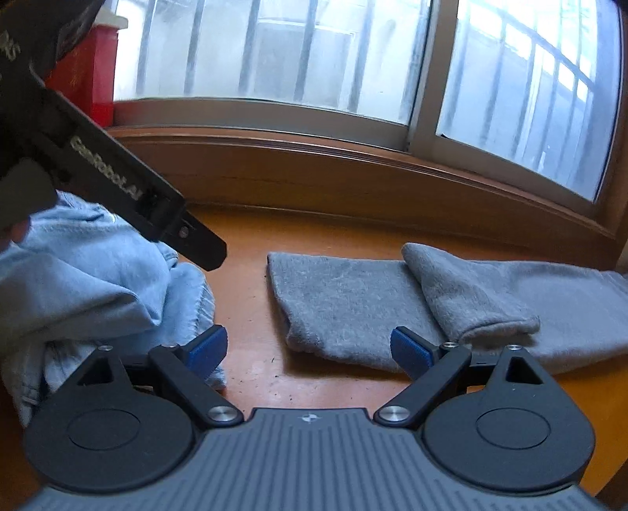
[INFO] the grey garment at pixel (353, 299) observed depth: 29.3 centimeters
[INFO] closer one (pixel (526, 282), pixel (292, 368)): Pixel (292, 368)
[INFO] closest to lens, pixel (489, 59) or pixel (304, 461): Pixel (304, 461)
